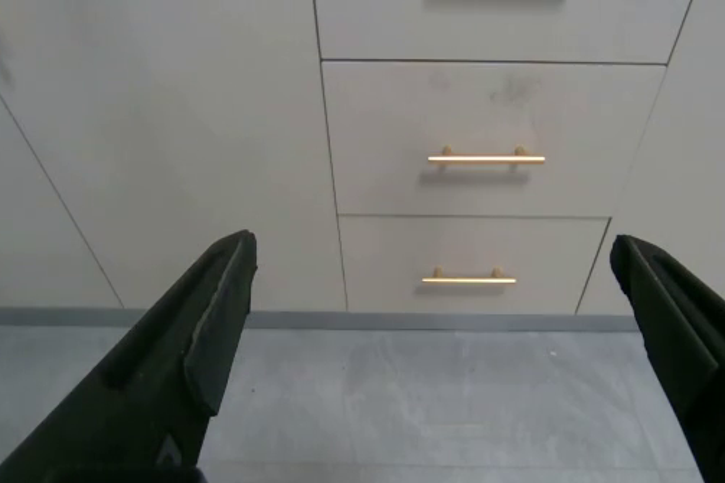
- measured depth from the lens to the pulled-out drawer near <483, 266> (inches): 32
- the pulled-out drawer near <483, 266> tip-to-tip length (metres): 0.43
